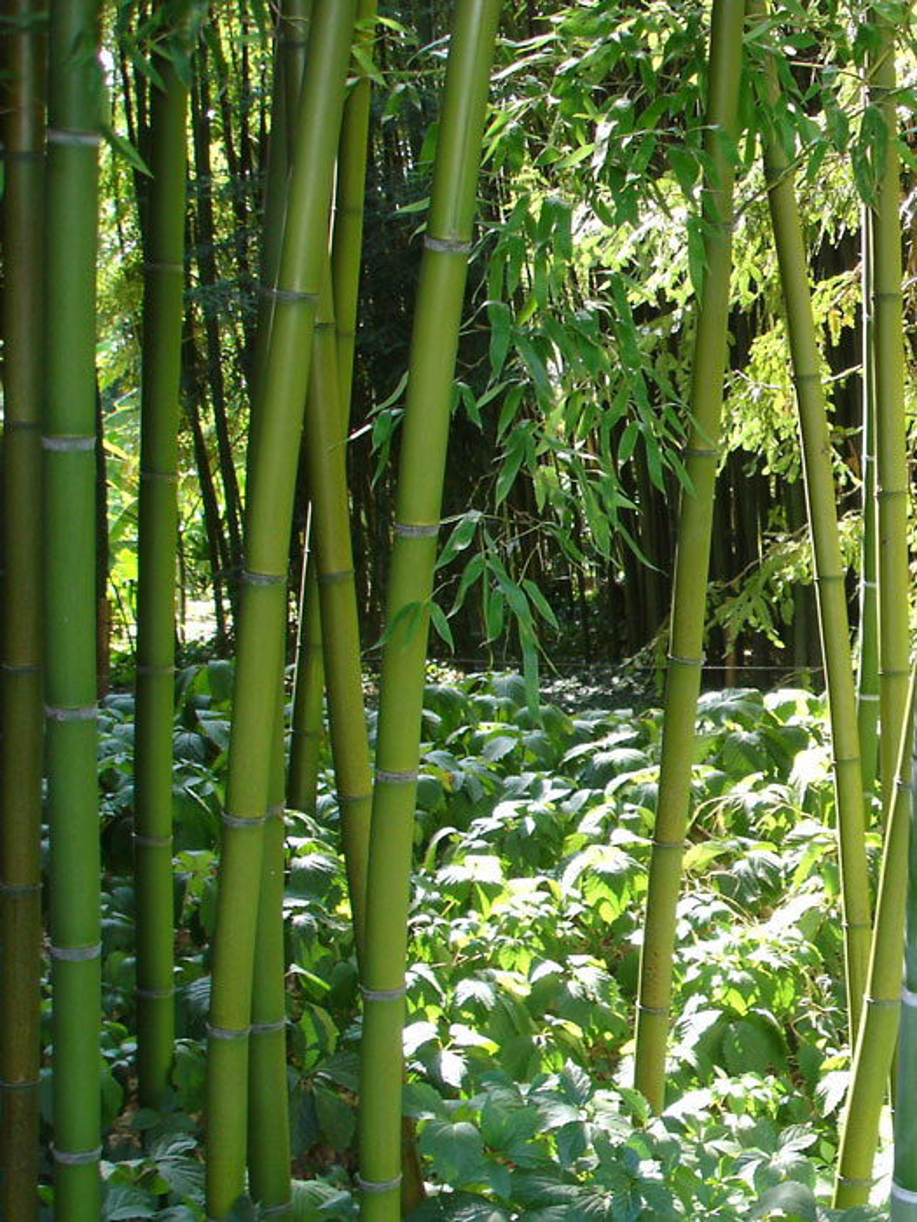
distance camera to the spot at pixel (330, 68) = 2.67 m
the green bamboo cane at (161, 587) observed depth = 3.23 m
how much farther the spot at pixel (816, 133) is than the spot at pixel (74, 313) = 0.60 m
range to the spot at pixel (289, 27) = 3.08 m
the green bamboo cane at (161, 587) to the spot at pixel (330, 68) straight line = 0.92 m
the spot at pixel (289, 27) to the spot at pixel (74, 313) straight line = 0.67 m
